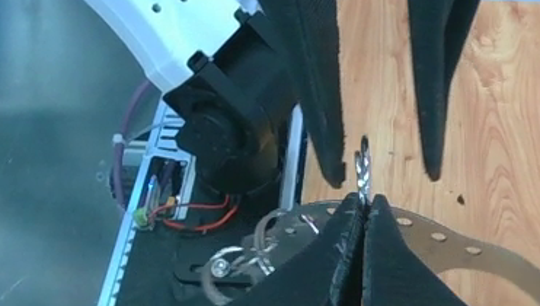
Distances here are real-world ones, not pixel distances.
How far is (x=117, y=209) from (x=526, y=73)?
15.18 inches

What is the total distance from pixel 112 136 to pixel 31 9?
0.193 meters

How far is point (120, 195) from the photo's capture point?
0.529m

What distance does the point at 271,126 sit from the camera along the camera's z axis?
421 mm

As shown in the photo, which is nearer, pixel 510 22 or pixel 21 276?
pixel 21 276

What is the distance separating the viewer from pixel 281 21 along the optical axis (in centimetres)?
14.8

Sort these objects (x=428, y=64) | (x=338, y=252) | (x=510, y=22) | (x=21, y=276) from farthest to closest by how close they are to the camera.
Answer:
(x=510, y=22)
(x=21, y=276)
(x=428, y=64)
(x=338, y=252)

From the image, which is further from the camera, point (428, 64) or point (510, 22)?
point (510, 22)

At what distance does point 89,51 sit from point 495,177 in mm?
394

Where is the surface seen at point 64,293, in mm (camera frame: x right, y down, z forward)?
(-142, 99, 484)

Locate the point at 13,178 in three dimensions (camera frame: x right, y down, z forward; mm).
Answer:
(-200, 19, 548)

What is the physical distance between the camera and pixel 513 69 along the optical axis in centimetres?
57.7

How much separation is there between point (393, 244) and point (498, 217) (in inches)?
16.20

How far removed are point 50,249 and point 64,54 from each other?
0.679 feet

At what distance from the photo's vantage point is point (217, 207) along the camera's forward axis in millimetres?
502

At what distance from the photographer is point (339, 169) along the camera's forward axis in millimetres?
163

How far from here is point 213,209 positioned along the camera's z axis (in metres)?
0.502

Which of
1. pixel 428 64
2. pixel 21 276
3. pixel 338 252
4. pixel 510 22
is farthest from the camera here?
pixel 510 22

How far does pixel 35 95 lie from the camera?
60.1 cm

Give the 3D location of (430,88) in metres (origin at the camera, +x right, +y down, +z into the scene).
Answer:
(0.038, -0.015, 0.146)

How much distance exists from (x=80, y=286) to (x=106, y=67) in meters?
0.217

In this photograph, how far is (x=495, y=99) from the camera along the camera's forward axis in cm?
55.5

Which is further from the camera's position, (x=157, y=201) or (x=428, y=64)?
(x=157, y=201)
